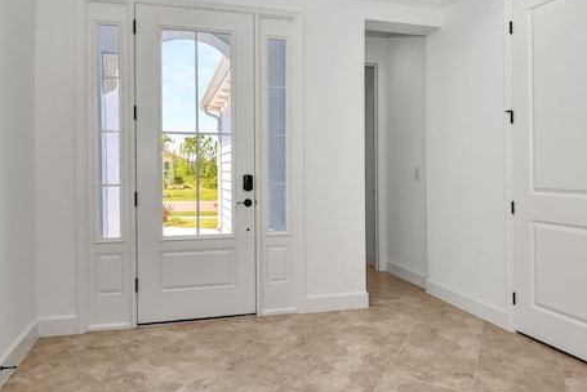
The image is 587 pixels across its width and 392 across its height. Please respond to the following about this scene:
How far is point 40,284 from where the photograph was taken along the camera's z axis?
9.47 feet

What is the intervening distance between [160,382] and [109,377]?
12.5 inches

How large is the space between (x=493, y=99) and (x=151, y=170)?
2650 millimetres

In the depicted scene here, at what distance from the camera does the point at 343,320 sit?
130 inches

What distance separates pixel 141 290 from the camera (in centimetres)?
310

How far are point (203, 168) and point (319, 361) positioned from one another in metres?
1.66

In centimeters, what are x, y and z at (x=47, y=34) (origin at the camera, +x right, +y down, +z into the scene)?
(-174, -114, 286)

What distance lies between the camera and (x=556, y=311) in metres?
2.79

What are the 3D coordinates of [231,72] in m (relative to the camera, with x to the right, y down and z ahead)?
(-0.50, -0.98, 3.28)

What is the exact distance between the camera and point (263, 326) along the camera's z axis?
313cm

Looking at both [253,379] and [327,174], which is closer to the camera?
[253,379]

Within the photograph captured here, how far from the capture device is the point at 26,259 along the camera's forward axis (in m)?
2.67

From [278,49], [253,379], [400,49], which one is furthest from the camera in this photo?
[400,49]

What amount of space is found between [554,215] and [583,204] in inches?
8.6

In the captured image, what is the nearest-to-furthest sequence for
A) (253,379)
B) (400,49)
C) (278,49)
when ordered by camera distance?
1. (253,379)
2. (278,49)
3. (400,49)

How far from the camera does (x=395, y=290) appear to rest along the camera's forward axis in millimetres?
4167

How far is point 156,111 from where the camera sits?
3092 mm

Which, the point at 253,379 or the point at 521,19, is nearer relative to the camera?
the point at 253,379

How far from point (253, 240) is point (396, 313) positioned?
1328 millimetres

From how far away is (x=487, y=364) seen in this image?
256 centimetres

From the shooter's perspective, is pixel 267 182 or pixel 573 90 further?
pixel 267 182

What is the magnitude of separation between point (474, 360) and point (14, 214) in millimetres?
2965

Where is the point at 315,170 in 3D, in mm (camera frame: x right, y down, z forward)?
(177, -210, 3488)
